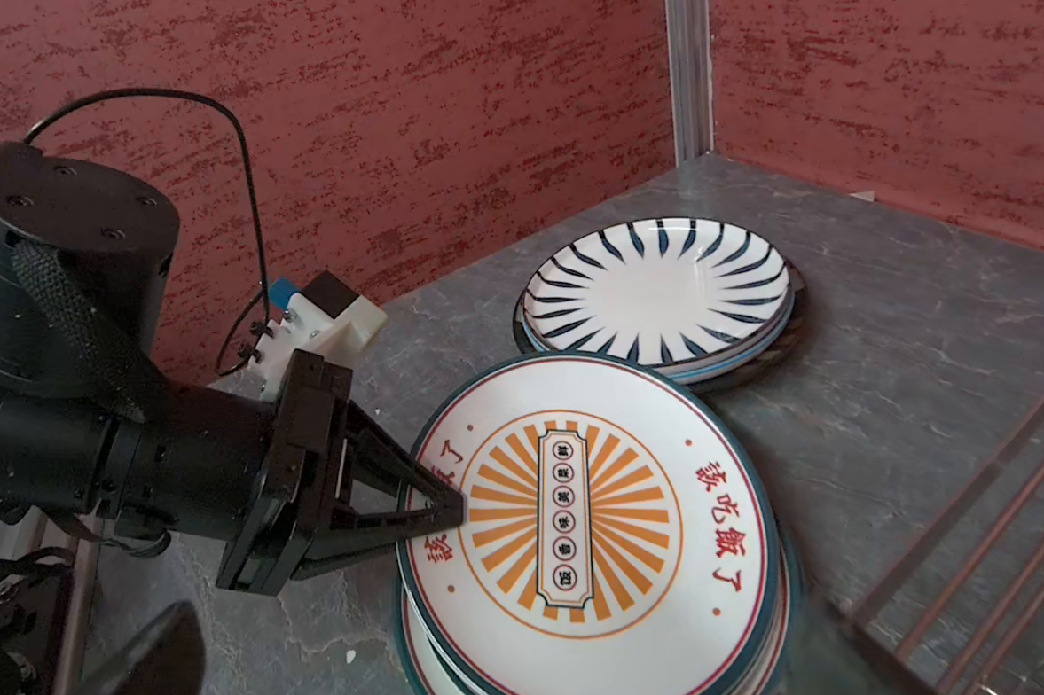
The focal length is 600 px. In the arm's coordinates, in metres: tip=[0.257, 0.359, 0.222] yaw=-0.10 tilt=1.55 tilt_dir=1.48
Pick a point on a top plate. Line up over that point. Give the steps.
Top plate: pixel (584, 546)
Going straight down, the gripper lands: below the picture
Error right in the picture ≈ 0.015 m
Error up in the picture ≈ 0.146 m
Picture right, in the arm's axes = (cos(yaw), sin(yaw)) = (cos(-0.10), sin(-0.10)) = (0.995, -0.100)
Picture up, in the arm's axes = (-sin(yaw), cos(yaw)) = (0.100, 0.995)
Move = error right × picture right + error up × picture up = 0.015 × (0.995, -0.100) + 0.146 × (0.100, 0.995) = (0.030, 0.144) m
New position = tip + move = (0.257, 0.359) + (0.030, 0.144) = (0.287, 0.503) m
Length of the move = √(0.030² + 0.144²) = 0.147 m
Lined up already (within 0.02 m)? 0.147 ≥ 0.02, so no
